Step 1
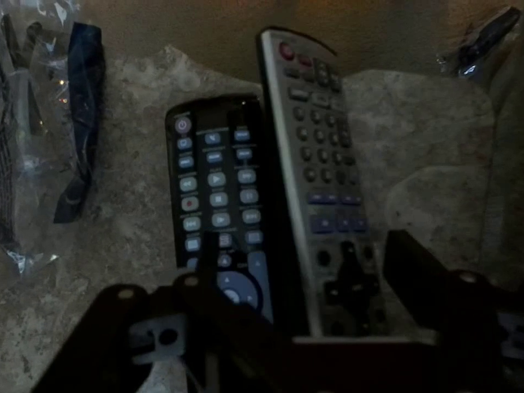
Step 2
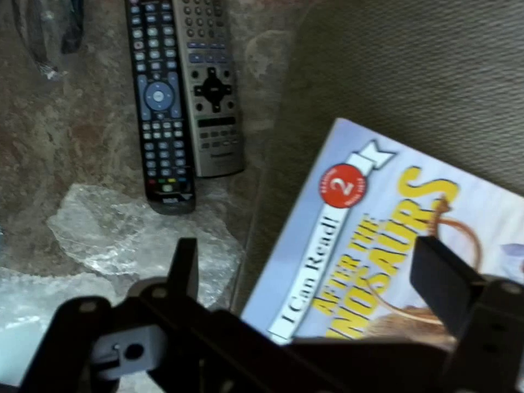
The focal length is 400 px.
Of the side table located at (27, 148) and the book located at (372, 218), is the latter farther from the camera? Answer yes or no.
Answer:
no
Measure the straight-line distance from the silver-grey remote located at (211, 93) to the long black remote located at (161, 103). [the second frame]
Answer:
0.047 m
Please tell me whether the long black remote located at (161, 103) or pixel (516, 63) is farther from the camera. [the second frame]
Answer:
the long black remote located at (161, 103)
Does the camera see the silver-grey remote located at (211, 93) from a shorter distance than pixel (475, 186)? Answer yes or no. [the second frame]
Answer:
no
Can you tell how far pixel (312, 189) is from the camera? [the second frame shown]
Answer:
0.240 m
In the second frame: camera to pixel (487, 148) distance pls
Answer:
0.233 m
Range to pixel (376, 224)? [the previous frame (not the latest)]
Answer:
0.200 m
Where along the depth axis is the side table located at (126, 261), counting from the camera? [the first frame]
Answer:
0.220 m
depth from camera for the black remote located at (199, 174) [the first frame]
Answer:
0.188 m
